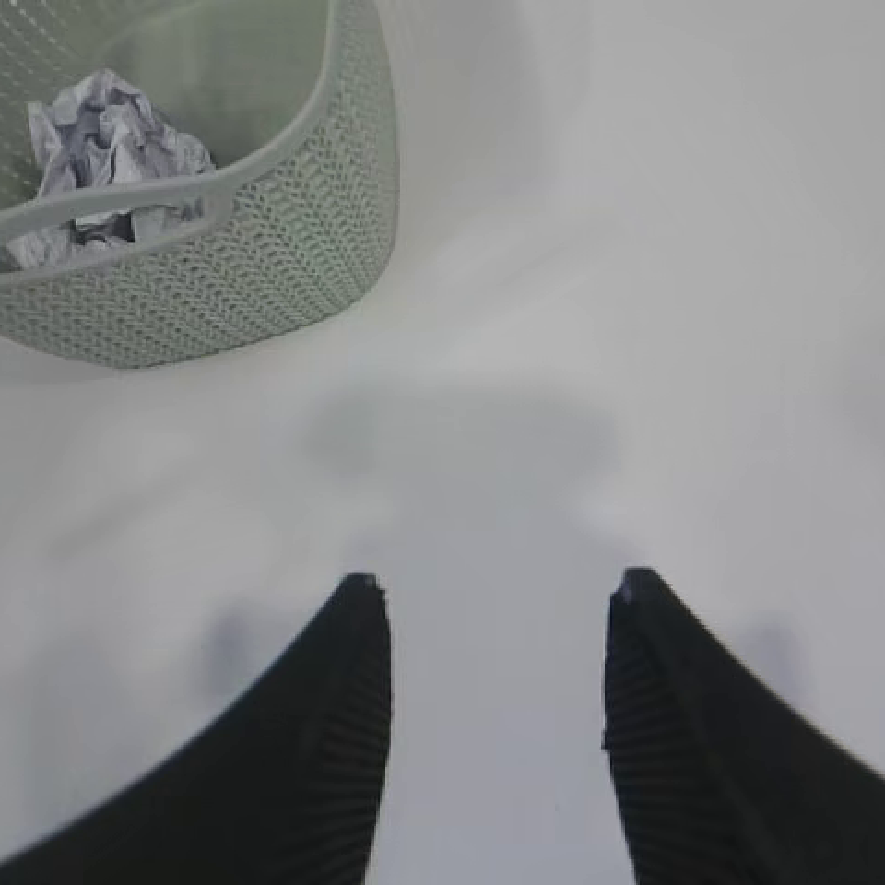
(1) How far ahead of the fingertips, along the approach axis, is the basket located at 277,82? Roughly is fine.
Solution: 29 centimetres from the fingertips.
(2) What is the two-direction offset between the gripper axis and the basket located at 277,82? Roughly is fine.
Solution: Shift 8 centimetres to the left and 4 centimetres up.
